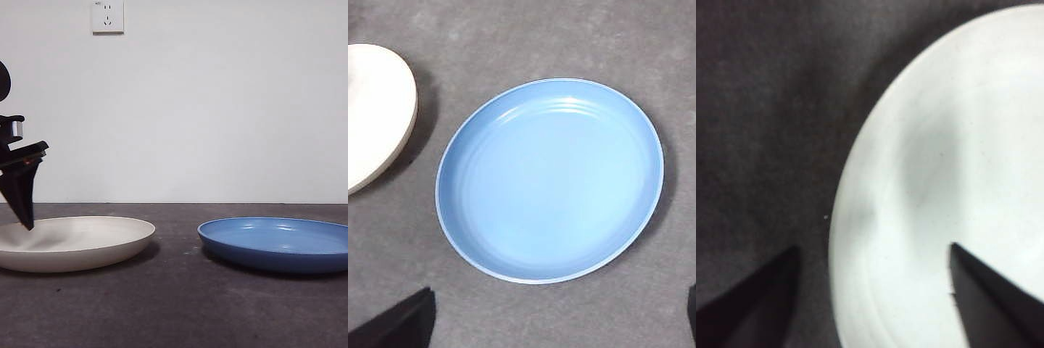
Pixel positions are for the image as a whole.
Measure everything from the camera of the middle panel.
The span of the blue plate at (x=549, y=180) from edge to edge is 20 centimetres.
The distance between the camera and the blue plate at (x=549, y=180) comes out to 39 centimetres.
